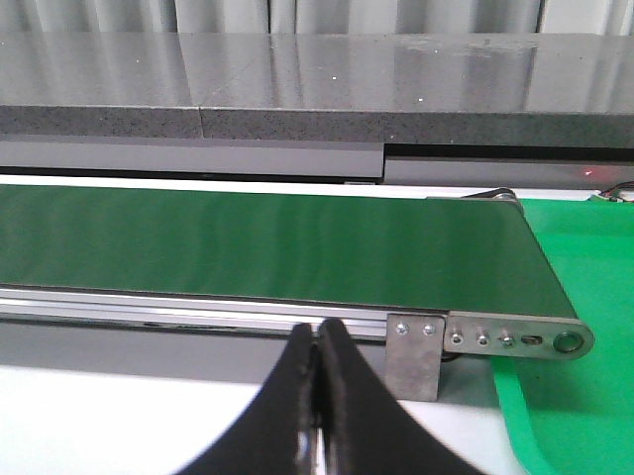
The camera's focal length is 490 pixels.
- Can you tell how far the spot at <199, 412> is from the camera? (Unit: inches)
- around 12.3in
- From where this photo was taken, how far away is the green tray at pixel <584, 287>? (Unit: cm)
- around 42.0cm
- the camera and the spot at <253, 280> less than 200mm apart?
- nope
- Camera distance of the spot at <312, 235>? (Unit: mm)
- around 368mm
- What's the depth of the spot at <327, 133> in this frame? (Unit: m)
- around 0.575m
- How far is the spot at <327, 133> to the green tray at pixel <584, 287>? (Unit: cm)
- around 31.1cm
